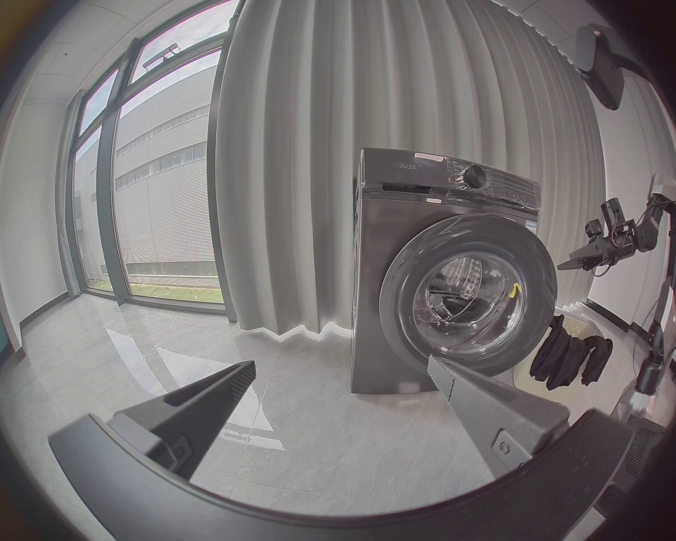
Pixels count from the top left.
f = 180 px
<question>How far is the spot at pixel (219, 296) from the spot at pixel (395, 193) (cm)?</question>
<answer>Around 139 cm</answer>
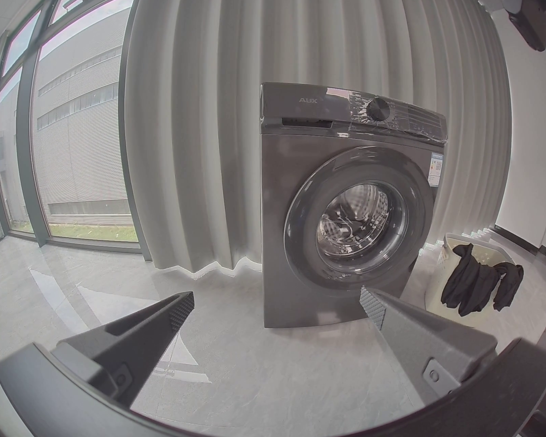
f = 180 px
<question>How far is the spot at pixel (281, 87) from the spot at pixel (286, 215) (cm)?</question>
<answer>Around 31 cm</answer>
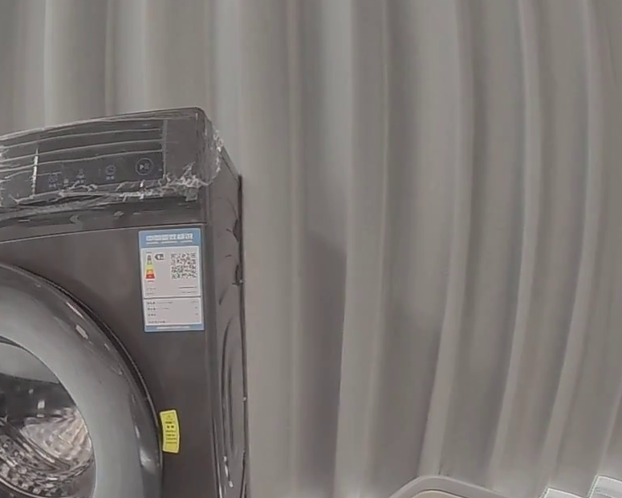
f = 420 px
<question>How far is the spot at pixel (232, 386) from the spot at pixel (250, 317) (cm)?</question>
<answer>Around 25 cm</answer>
